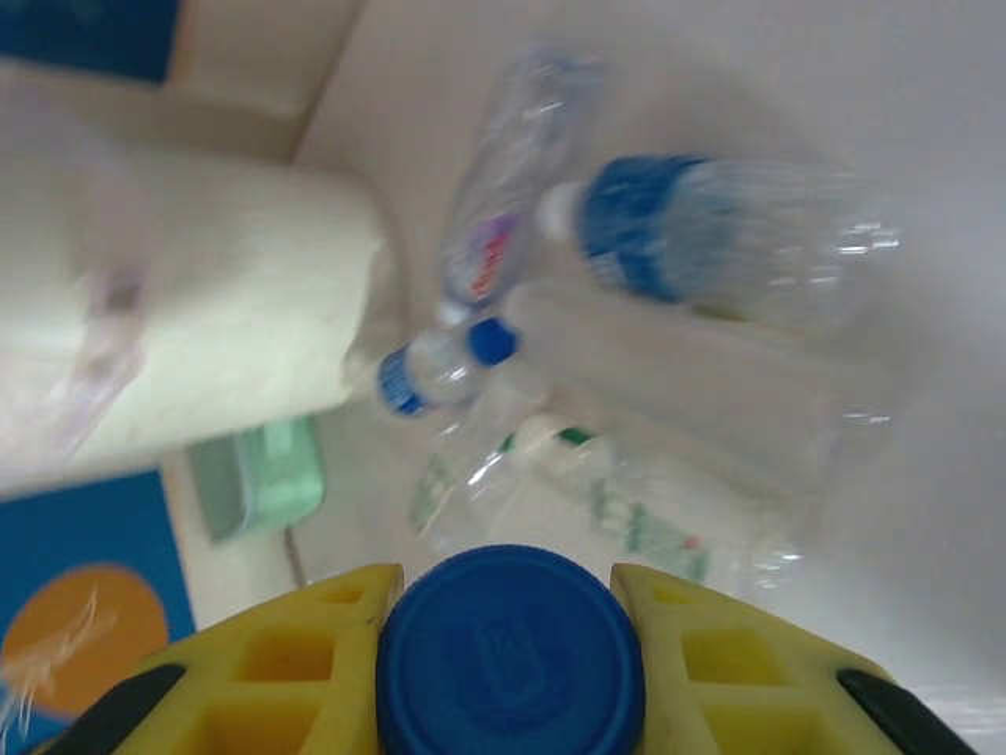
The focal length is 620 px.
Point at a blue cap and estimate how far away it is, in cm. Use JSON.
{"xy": [508, 653], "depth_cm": 7.2}
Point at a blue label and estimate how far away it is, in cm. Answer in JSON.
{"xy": [400, 394], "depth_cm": 45.4}
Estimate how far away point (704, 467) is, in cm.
27.6
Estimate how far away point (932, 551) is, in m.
0.25
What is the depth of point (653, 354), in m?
0.28
